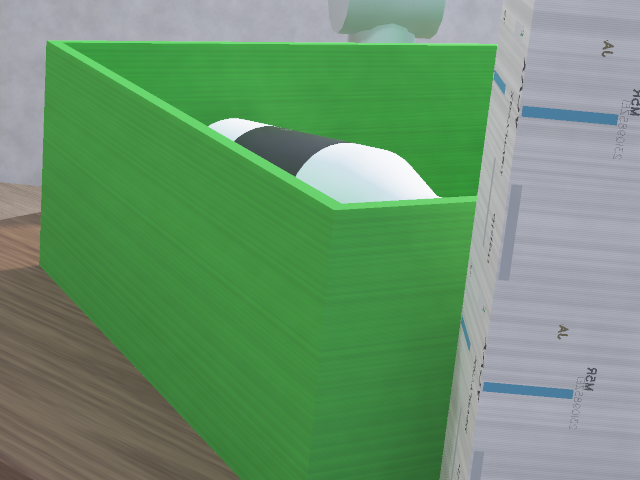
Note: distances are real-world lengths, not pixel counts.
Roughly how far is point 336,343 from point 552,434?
85 millimetres

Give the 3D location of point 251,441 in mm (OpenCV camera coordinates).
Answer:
(-25, 74, 490)

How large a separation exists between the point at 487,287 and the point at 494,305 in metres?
0.012

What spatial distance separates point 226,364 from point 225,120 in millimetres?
227

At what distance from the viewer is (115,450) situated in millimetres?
514

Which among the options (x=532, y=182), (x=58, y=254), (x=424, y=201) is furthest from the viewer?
(x=58, y=254)

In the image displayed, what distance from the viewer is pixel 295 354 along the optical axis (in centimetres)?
45.5

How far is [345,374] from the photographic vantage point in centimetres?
44.7

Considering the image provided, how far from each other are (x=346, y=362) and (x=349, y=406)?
0.017 metres

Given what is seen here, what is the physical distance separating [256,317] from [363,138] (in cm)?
31.1

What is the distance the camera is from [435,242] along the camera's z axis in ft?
1.472

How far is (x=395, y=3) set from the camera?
33.10 inches

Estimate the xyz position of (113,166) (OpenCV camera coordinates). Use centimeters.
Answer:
(-9.3, -3.3, 59.9)

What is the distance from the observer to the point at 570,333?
38.0cm

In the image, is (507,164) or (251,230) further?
(251,230)

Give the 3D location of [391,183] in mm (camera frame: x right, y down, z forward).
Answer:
(30, -24, 566)

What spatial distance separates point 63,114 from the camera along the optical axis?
65.7 cm

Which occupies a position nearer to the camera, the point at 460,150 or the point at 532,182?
the point at 532,182

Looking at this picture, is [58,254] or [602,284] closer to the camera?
[602,284]

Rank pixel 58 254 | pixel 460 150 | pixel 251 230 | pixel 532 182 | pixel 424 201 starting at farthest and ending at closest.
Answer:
pixel 460 150 → pixel 58 254 → pixel 251 230 → pixel 424 201 → pixel 532 182

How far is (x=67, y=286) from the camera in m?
0.668

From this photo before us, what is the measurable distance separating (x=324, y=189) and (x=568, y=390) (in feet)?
0.711

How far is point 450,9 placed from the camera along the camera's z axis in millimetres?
3250
